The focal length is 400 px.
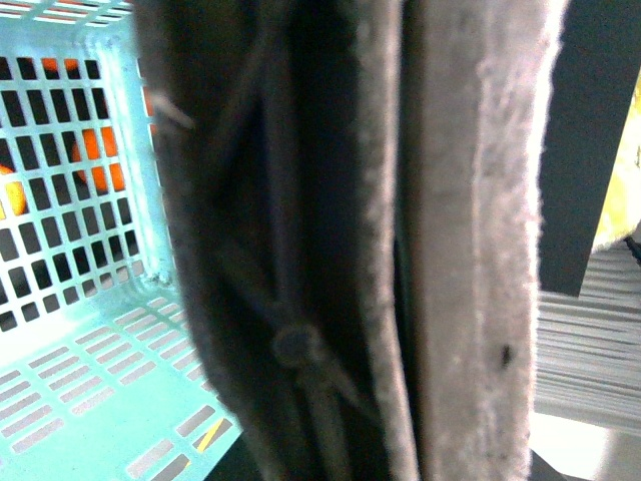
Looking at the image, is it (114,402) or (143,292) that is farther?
(143,292)

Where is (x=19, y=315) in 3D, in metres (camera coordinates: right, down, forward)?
(-0.207, 0.048, 0.273)

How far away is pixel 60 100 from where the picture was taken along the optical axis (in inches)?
10.85

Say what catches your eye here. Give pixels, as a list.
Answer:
- grey fuzzy strip (471,242)

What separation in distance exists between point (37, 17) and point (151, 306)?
8.36 inches

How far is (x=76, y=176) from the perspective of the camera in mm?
292

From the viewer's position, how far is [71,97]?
0.277m

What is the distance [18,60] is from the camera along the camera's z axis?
0.254 m

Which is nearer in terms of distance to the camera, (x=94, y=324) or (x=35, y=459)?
(x=35, y=459)

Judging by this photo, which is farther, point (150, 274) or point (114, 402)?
point (150, 274)

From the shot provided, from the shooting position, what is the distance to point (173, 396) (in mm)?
247

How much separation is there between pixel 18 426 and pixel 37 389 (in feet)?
0.096

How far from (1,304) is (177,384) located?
0.438 ft

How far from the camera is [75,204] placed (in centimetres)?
29.3

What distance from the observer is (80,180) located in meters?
0.294

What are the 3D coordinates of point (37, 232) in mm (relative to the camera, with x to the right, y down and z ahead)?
(-192, -9, 269)

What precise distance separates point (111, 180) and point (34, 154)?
5.4cm

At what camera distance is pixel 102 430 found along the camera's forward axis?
22.5 centimetres
